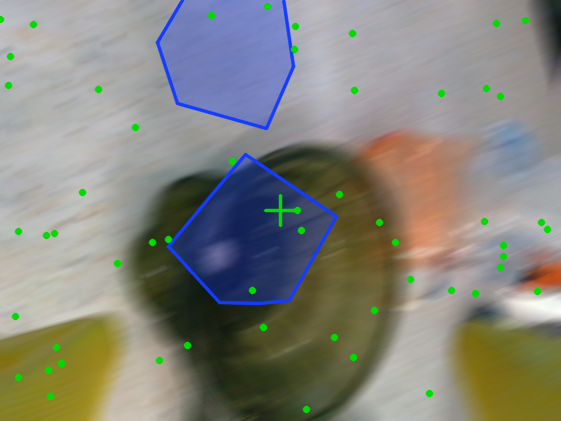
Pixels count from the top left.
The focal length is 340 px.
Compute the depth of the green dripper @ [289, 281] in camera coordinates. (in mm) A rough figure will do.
Around 179 mm.

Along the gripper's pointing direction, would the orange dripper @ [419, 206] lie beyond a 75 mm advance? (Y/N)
Y.

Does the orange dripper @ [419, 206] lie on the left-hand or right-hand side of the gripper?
Right.

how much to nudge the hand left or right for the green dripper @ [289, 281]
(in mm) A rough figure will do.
2 mm to the right.

